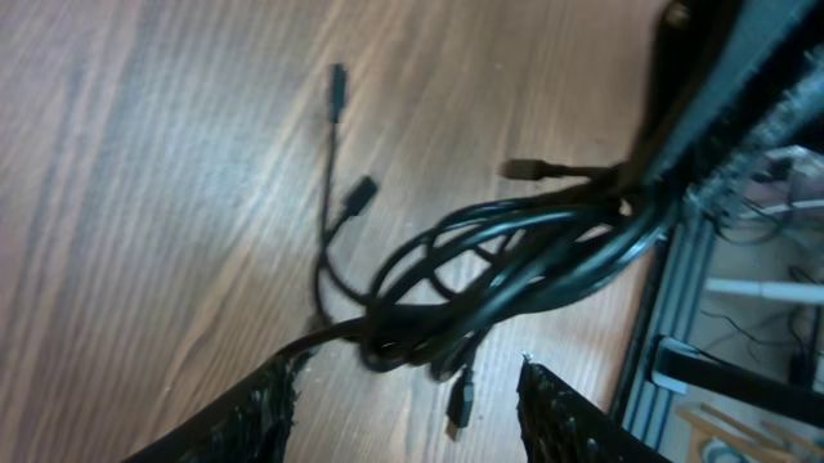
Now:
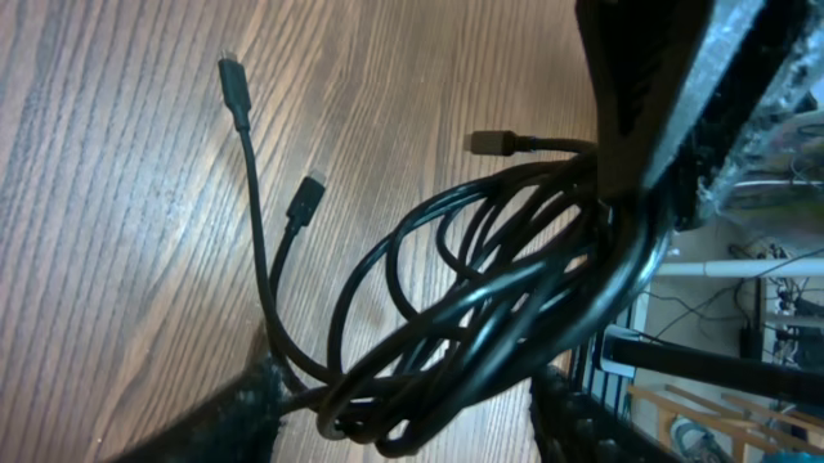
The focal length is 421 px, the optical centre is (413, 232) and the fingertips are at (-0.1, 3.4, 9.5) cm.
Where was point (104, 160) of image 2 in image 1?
[190, 124]
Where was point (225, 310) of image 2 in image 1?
[289, 280]
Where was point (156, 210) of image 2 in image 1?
[232, 177]
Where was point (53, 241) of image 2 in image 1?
[140, 198]
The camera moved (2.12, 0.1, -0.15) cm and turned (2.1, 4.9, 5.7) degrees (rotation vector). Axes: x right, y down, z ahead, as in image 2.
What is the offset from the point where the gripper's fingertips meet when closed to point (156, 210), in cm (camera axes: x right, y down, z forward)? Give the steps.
Same point in image 1: (232, 177)
Lens distortion: small, but the point shifts too little to triangulate reliably
Estimated depth ≈ 27.1 cm
Right of the camera ≈ -16.7 cm
Down from the camera ≈ -1.4 cm
From the fingertips = (right, down, depth) - fingertips = (-16.7, -1.4, 27.1) - (-0.1, 3.4, 9.5) = (-16.6, -4.8, 17.6) cm
Would closing now pinch that exact spot? no
